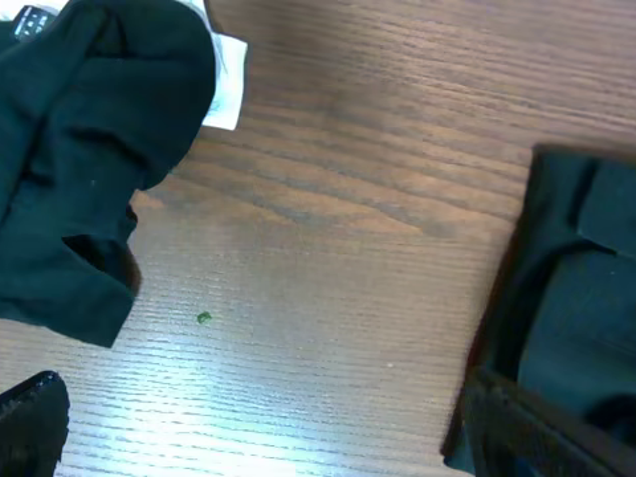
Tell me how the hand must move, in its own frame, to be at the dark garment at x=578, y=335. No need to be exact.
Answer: 19 centimeters to the right / 9 centimeters down / 13 centimeters forward
